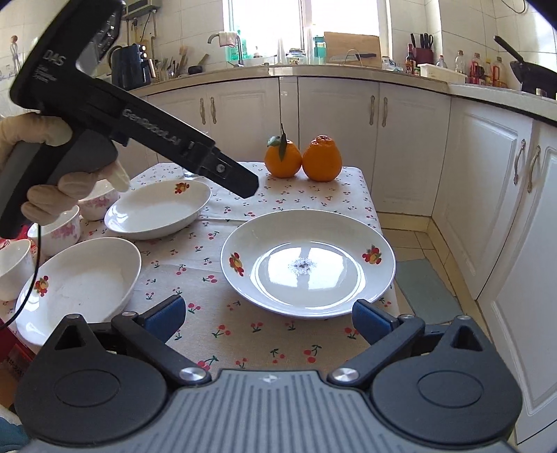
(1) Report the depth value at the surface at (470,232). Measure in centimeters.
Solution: roughly 80.8cm
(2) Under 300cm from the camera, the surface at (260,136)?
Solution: yes
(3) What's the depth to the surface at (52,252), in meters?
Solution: roughly 0.304m
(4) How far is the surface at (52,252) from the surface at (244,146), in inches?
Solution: roughly 43.3in
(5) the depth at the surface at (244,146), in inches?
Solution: roughly 49.7in
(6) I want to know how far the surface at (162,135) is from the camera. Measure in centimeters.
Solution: roughly 11.2cm
